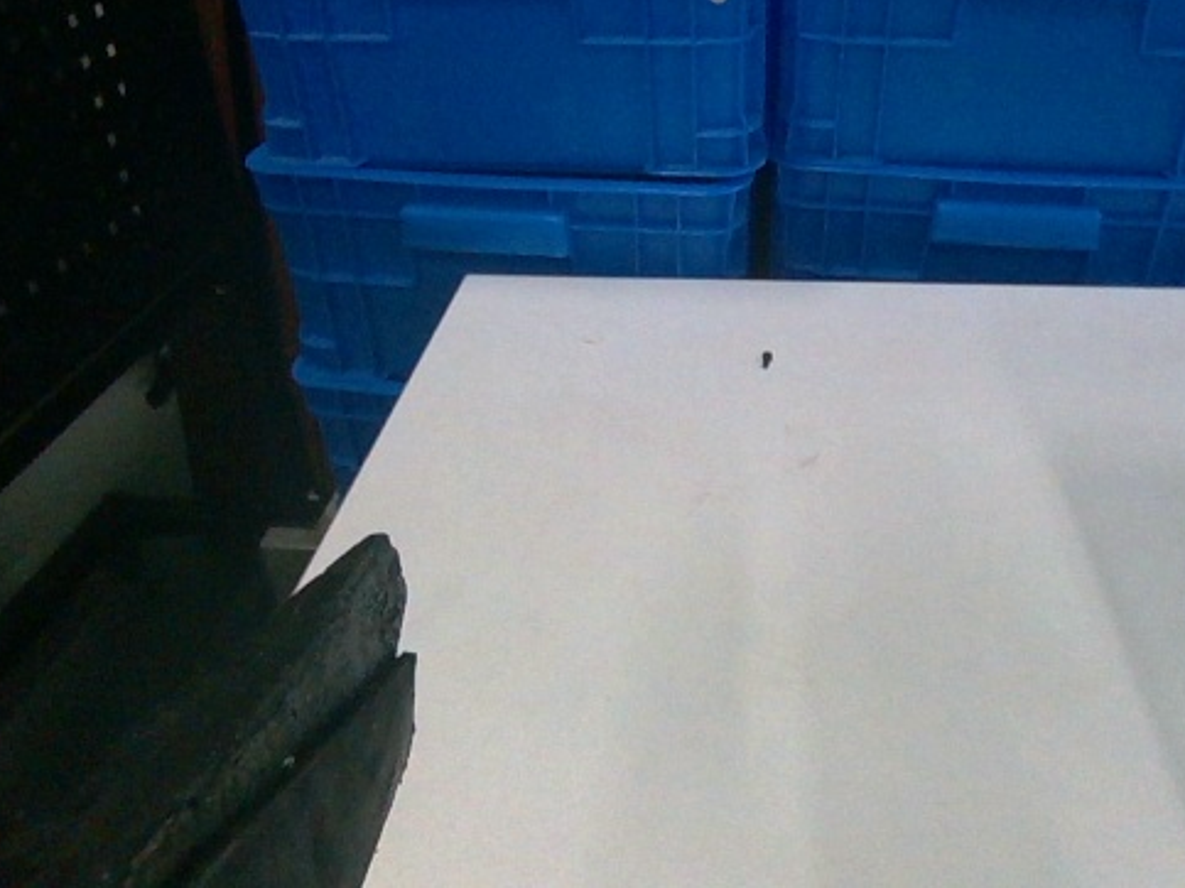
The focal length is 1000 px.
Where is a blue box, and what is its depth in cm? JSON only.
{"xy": [464, 3], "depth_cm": 54.2}
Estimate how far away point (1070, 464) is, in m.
0.457
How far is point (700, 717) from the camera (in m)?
0.336
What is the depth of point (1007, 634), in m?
0.369
